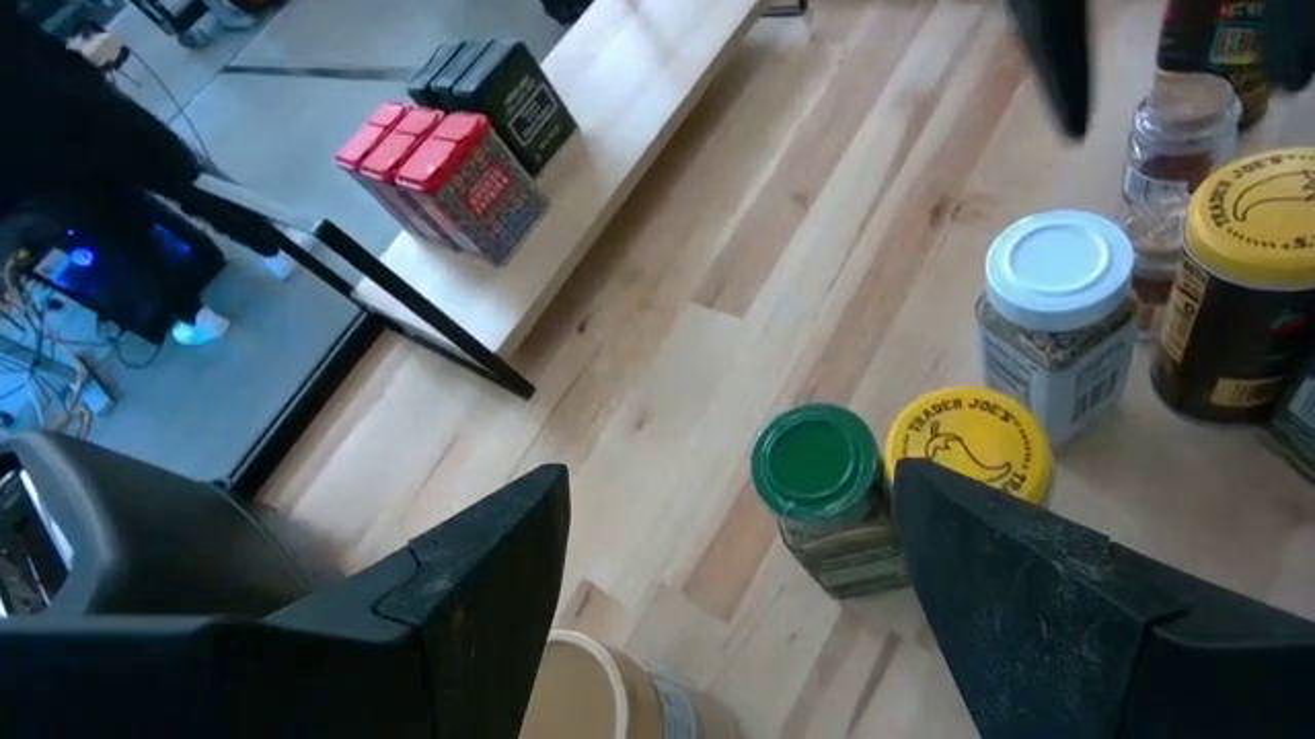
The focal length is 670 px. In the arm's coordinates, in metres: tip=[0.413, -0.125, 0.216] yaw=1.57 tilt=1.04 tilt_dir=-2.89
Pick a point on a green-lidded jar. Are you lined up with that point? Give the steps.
Green-lidded jar: at (816, 462)
Where the gripper would land if lowered vertically: (896, 717)
Error right in the picture ≈ 0.000 m
Error up in the picture ≈ 0.062 m
Picture right, in the arm's axes = (cos(yaw), sin(yaw)) = (cos(1.57), sin(1.57)) = (0.001, 1.000)
Picture up, in the arm's axes = (-sin(yaw), cos(yaw)) = (-1.000, 0.001)
Move = error right × picture right + error up × picture up = 0.000 × (0.001, 1.000) + 0.062 × (-1.000, 0.001) = (-0.062, 0.000) m
New position = tip + move = (0.413, -0.125) + (-0.062, 0.000) = (0.351, -0.125) m
Distance to move = √((-0.062)² + 0.000²) = 0.062 m
Lined up (within 0.02 m)? 0.062 ≥ 0.02, so no
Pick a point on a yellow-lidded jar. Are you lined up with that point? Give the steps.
Yellow-lidded jar: at (966, 444)
Where the gripper would land if lowered vertically: (896, 717)
Error right in the picture ≈ 0.048 m
Error up in the picture ≈ 0.057 m
Picture right, in the arm's axes = (cos(yaw), sin(yaw)) = (cos(1.57), sin(1.57)) = (0.001, 1.000)
Picture up, in the arm's axes = (-sin(yaw), cos(yaw)) = (-1.000, 0.001)
Move = error right × picture right + error up × picture up = 0.048 × (0.001, 1.000) + 0.057 × (-1.000, 0.001) = (-0.057, 0.048) m
New position = tip + move = (0.413, -0.125) + (-0.057, 0.048) = (0.356, -0.077) m
Distance to move = √((-0.057)² + 0.048²) = 0.075 m
Lined up (within 0.02 m)? 0.075 ≥ 0.02, so no
